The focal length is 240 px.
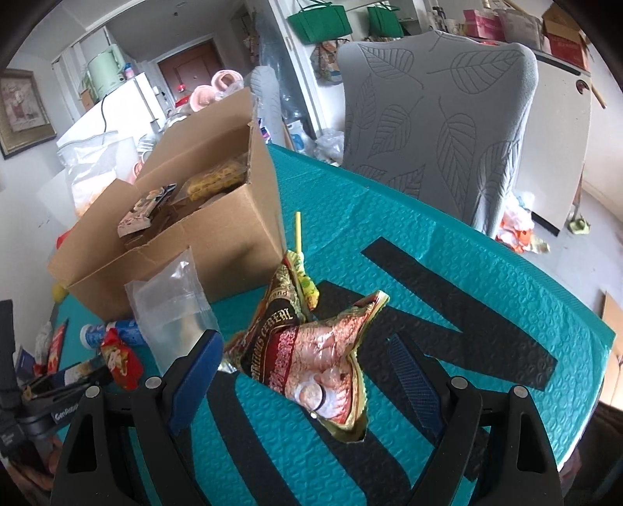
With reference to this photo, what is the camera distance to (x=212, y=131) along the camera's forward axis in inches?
12.24

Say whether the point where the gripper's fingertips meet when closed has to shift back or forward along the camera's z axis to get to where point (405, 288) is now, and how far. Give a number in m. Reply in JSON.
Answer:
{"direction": "forward", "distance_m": 0.028}

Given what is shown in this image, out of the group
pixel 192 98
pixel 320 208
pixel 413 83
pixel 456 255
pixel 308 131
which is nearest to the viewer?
pixel 456 255

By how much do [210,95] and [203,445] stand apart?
649 millimetres

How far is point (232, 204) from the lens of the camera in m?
0.139

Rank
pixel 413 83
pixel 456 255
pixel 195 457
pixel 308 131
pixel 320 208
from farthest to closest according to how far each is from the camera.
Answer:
1. pixel 308 131
2. pixel 413 83
3. pixel 320 208
4. pixel 456 255
5. pixel 195 457

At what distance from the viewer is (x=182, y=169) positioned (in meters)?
0.319

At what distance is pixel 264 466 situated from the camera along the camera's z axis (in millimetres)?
102

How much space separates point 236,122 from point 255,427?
0.373 metres

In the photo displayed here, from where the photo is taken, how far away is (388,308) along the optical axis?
0.152m

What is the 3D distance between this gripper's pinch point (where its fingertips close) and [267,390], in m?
0.052

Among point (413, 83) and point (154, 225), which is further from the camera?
point (413, 83)

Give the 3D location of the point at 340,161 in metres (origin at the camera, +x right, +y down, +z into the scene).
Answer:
(0.268, -0.839, 1.789)

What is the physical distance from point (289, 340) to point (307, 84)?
205.9 cm

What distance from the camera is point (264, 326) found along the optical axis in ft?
0.332

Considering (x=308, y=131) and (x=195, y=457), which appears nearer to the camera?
(x=195, y=457)

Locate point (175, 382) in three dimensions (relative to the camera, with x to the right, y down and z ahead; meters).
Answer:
(-0.047, 0.042, 0.069)

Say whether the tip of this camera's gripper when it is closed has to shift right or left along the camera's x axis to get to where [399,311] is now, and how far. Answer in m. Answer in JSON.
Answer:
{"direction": "right", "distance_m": 0.060}

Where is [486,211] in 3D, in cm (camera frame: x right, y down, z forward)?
(27.2, -8.1, 28.2)

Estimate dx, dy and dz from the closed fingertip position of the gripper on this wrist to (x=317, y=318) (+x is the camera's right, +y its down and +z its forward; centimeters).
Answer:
(0.7, 0.0, 3.5)

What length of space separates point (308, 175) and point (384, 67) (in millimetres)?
323

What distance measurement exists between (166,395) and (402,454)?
0.378ft

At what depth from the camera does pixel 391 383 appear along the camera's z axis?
0.392ft

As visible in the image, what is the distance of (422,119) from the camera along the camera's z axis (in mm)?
325

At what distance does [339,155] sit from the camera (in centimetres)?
175.3

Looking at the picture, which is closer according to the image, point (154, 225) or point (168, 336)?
point (168, 336)

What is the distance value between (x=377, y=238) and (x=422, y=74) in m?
0.364
